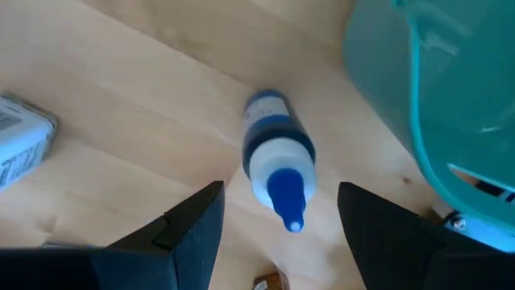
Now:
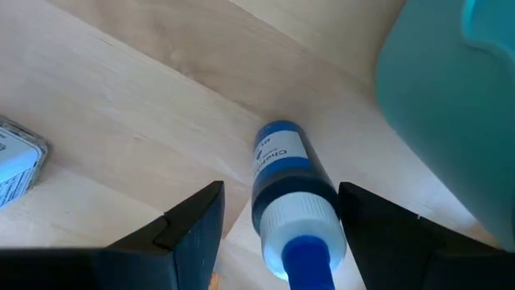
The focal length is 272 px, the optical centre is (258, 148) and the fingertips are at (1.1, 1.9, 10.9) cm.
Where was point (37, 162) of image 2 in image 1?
[48, 135]
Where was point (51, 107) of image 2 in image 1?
[57, 84]
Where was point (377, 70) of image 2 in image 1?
[344, 36]
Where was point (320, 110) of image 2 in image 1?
[299, 77]
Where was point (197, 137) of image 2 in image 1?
[192, 106]
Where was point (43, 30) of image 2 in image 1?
[44, 13]
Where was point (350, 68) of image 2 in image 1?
[323, 36]
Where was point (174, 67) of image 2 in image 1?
[166, 43]
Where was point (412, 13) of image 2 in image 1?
out of view
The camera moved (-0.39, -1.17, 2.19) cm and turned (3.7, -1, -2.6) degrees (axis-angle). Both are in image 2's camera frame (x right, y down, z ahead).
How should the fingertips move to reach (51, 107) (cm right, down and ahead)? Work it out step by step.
In image 1: (57, 84)
Lens distortion: small
Corrected for the turn = (57, 84) rotated by (-3.7, 1, 2.6) degrees = (70, 94)
Shift in x = 70 − 51 = 19 px
Pixels from centre = 70 − 258 = -188 px
Depth = (focal length × move right − pixels from centre × move ahead) ÷ shift = (272 × (-0.39) − (-188) × 2.19) ÷ 19 = (-106.08 − (-411.72)) ÷ 19 = 305.64 ÷ 19 = 16.1 cm
Right of the camera ≈ -12.4 cm
Down from the camera ≈ -2.5 cm
Offset = (right, down, depth) − fingertips = (-12.4, -2.5, 16.1) − (1.1, 1.9, 10.9) = (-13.5, -4.4, 5.2) cm
Between the fingers? no
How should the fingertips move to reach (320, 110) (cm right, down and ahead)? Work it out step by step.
In image 1: (299, 77)
Lens distortion: small
Corrected for the turn = (299, 77) rotated by (-3.7, 1, 2.6) degrees = (306, 97)
Shift in x = 306 − 320 = -14 px
Pixels from centre = 306 − 258 = 48 px
Depth = (focal length × move right − pixels from centre × move ahead) ÷ shift = (272 × (-0.39) − 48 × 2.19) ÷ (-14) = (-106.08 − 105.12) ÷ (-14) = -211.2 ÷ (-14) = 15.1 cm
Right of the camera = (x − centre x) × depth ÷ focal length = (320 − 258) × 15.1 ÷ 272 = 3.4 cm
Down from the camera = (y − centre y) × depth ÷ focal length = (110 − 148) × 15.1 ÷ 272 = -2.1 cm
Offset = (right, down, depth) − fingertips = (3.4, -2.1, 15.1) − (1.1, 1.9, 10.9) = (2.3, -4.0, 4.2) cm
Between the fingers? no
